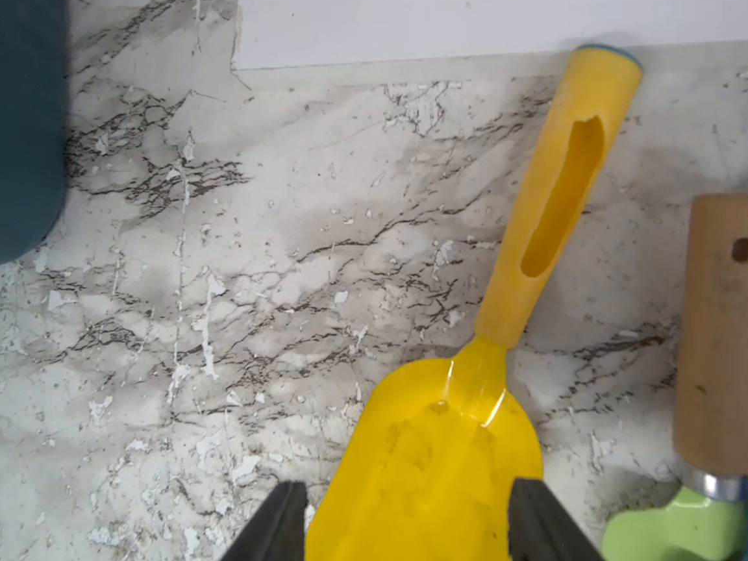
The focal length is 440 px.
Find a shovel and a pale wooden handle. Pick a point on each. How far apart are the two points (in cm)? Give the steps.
Shovel: at (408, 526), depth ≈ 14.5 cm
Pale wooden handle: at (737, 223), depth ≈ 12.5 cm
Difference in the image plane ≈ 13.2 cm
Depth difference = 14.5 − 12.5 = 2.0 cm
Straight-line distance = √(difference in the image plane² + depth difference²) = √(13.2² + 2.0²) = 13.4 cm
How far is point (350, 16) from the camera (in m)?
0.19
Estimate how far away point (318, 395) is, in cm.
18.7
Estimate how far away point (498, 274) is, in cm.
15.8
